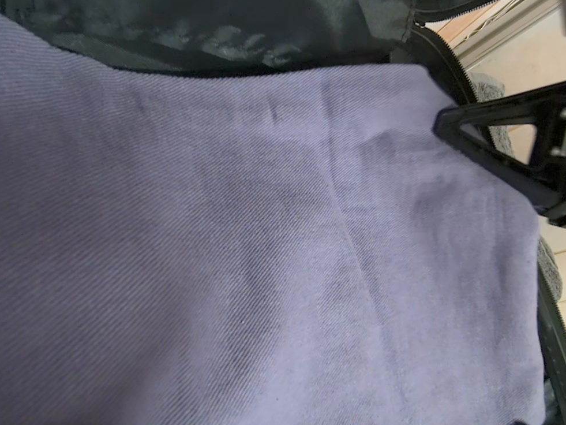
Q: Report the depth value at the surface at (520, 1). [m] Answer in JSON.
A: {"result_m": 0.539}
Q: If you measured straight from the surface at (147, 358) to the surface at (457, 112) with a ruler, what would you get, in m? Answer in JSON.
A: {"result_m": 0.221}
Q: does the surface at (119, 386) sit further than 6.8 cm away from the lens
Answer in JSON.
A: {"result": true}
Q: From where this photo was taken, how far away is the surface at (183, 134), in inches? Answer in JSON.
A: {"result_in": 7.0}
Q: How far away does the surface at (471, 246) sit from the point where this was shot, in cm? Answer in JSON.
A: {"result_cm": 25.3}
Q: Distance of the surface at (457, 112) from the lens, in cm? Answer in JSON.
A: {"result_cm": 24.3}
